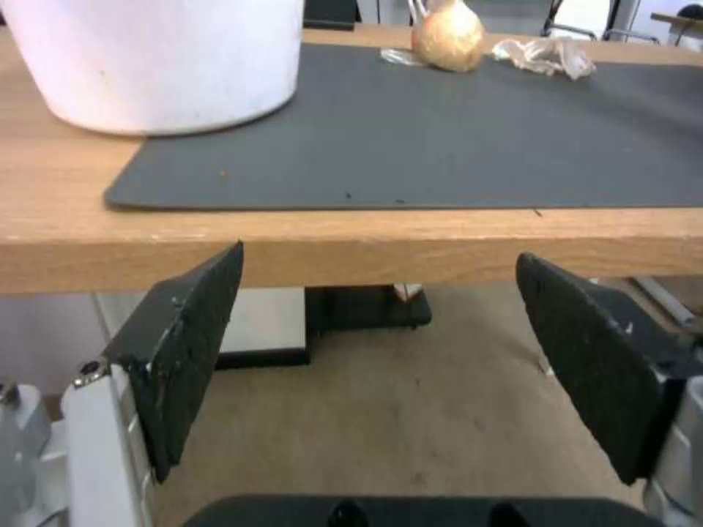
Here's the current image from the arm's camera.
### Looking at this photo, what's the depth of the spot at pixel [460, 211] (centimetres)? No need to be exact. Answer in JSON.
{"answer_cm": 19}

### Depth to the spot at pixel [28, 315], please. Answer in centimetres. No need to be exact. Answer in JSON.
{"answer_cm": 85}

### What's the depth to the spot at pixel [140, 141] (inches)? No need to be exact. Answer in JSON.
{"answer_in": 9}

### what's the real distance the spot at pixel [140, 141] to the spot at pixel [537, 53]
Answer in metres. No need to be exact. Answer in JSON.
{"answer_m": 0.49}

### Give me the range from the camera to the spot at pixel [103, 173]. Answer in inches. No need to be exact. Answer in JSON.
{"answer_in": 7}

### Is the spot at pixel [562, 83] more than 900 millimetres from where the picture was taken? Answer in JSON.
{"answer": false}

